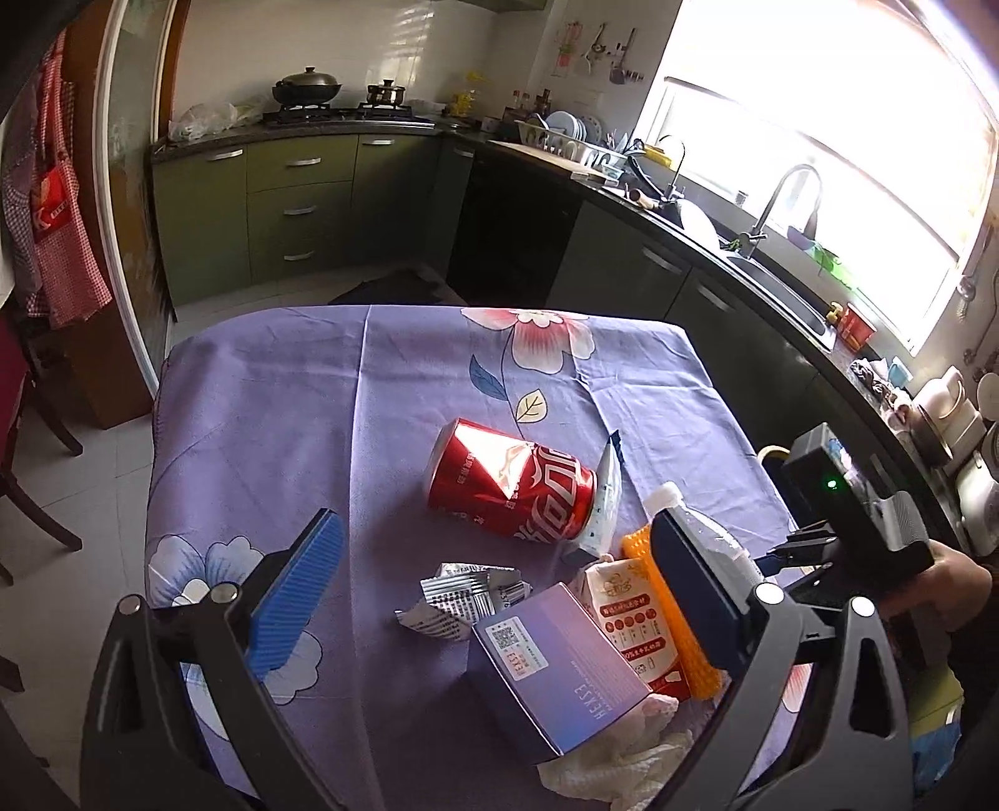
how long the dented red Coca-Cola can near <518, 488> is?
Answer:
0.109m.
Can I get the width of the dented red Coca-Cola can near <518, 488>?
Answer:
0.066m.
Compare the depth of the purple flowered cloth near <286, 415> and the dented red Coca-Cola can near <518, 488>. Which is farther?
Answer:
The purple flowered cloth.
